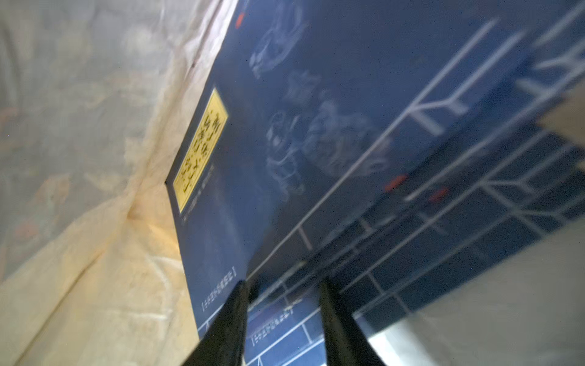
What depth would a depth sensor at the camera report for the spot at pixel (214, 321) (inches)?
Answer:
That's 2.8 in.
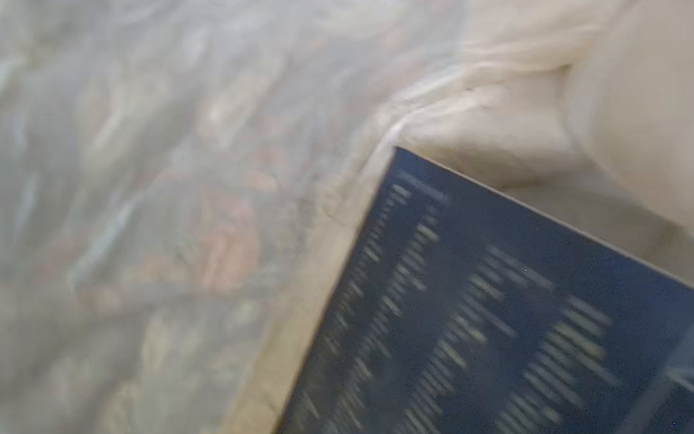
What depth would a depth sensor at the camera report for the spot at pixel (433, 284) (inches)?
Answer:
That's 5.2 in.
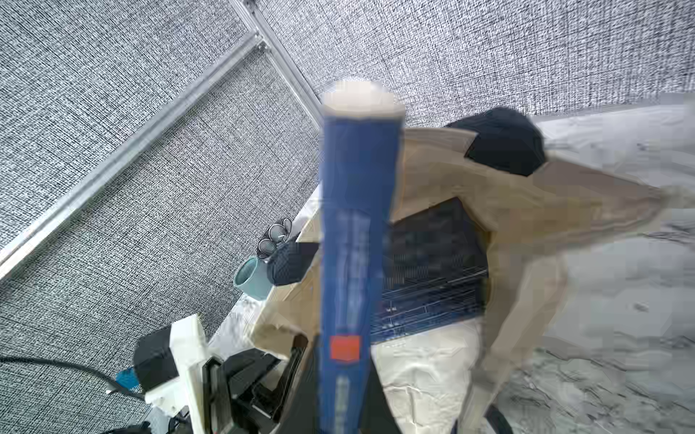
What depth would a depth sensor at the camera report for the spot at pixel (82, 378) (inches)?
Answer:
That's 20.2 in.
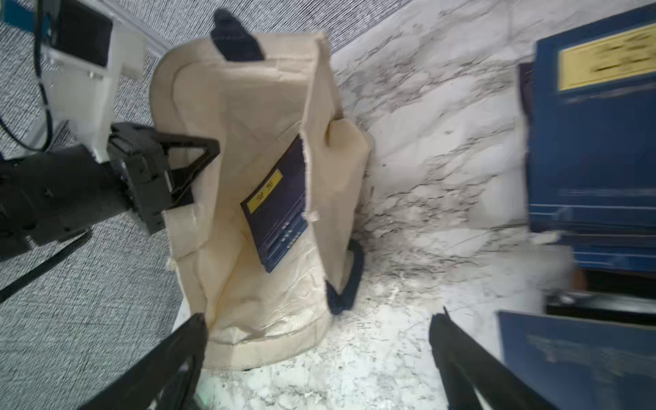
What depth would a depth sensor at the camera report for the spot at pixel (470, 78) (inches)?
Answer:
That's 11.3 in.
